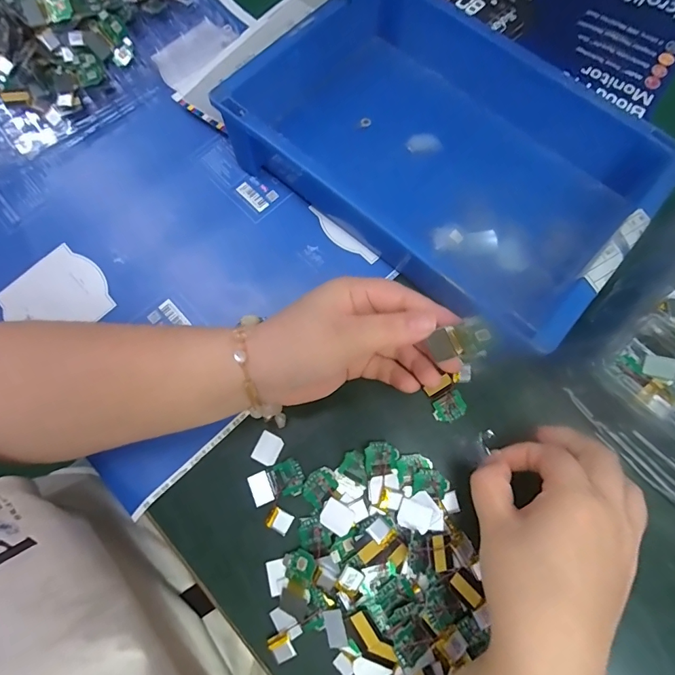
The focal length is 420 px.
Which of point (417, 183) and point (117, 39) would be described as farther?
point (117, 39)

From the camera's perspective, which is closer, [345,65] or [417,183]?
[417,183]

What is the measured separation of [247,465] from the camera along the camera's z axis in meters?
0.313

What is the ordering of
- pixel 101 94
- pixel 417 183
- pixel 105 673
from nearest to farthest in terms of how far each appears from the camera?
pixel 105 673 → pixel 417 183 → pixel 101 94

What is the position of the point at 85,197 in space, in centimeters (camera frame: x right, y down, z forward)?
(-22.2, -12.3, 37.5)

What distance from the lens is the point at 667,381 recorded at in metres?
0.281

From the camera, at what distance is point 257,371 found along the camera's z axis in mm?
257

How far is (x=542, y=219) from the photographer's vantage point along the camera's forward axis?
1.203ft

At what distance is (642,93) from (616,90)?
0.081 ft

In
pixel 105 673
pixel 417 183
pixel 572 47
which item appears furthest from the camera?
pixel 572 47

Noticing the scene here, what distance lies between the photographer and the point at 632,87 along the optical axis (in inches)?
16.23

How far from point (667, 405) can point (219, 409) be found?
28.9cm

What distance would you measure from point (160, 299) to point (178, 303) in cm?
1.4

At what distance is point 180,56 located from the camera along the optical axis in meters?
0.406

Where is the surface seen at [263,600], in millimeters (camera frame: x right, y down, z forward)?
(-50, 179, 292)

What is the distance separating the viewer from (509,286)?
327 millimetres

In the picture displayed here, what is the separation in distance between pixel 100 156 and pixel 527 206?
0.387m

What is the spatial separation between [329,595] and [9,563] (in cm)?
18.5

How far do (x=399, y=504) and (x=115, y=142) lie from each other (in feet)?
1.297

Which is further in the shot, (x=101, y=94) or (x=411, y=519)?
(x=101, y=94)

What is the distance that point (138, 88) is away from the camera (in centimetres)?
39.6

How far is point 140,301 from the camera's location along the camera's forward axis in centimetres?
34.5

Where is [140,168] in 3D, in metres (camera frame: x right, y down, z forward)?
(-0.177, -0.152, 0.382)
